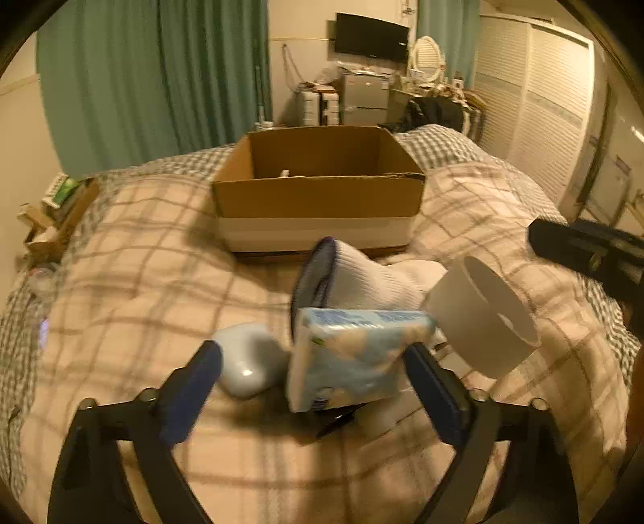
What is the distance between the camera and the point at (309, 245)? approximately 271 mm
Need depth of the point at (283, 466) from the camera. approximately 108 mm
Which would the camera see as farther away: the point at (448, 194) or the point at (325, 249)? the point at (448, 194)
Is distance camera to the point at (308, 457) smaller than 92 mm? no
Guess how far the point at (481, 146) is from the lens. approximately 1998 mm
